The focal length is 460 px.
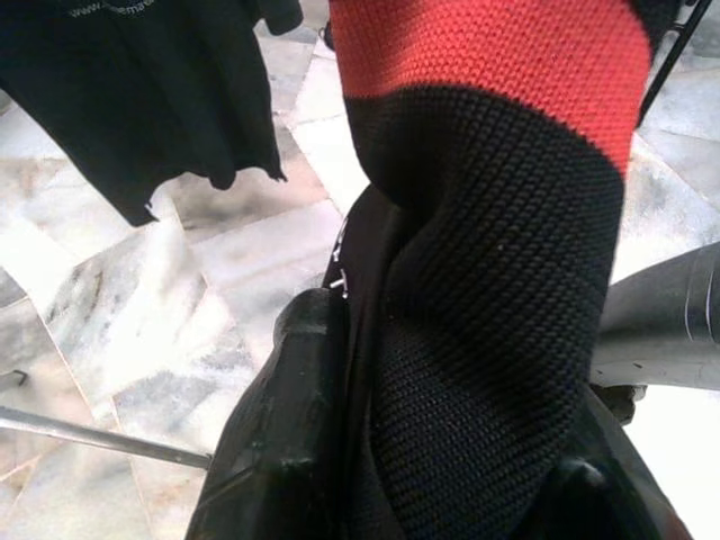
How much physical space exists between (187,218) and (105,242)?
0.616 ft

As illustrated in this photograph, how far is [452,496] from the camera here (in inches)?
2.13

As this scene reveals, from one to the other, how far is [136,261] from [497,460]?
1.06m

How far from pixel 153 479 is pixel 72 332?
352 mm

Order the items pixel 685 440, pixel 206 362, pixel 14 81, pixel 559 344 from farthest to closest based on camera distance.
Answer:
pixel 206 362
pixel 685 440
pixel 14 81
pixel 559 344

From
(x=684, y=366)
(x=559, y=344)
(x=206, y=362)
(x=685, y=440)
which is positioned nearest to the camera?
(x=559, y=344)

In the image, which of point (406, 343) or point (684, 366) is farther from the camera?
point (684, 366)

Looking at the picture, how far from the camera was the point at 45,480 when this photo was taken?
2.674 feet

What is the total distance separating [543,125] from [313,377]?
1.75 inches

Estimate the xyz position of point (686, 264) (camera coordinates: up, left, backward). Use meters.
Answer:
(0.005, -0.216, -0.306)

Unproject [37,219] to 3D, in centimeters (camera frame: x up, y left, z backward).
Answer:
(12.1, 75.2, -104.6)

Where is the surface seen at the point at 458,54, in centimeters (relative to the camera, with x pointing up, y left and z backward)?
(2.6, -1.1, -5.5)

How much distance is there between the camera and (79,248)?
3.302 ft

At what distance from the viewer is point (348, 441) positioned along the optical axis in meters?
0.06

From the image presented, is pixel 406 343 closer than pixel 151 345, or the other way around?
pixel 406 343

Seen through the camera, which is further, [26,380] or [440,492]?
[26,380]

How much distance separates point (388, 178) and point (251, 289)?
0.89m

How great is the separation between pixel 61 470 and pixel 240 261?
49.3cm

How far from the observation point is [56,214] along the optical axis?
1.05m

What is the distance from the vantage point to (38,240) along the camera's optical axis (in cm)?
102.3

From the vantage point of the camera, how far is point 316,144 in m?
1.07

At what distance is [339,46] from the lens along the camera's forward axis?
6.8cm

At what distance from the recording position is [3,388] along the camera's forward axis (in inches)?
33.90
